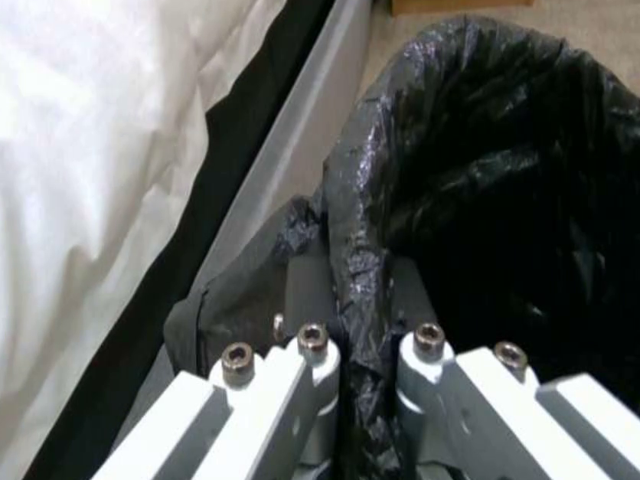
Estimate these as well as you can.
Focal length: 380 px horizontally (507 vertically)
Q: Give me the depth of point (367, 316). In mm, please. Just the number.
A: 97
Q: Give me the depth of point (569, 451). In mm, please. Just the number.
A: 63
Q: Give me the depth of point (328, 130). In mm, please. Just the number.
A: 741
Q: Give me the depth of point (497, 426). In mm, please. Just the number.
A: 70
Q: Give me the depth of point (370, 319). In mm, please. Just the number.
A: 97
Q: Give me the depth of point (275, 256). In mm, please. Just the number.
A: 141
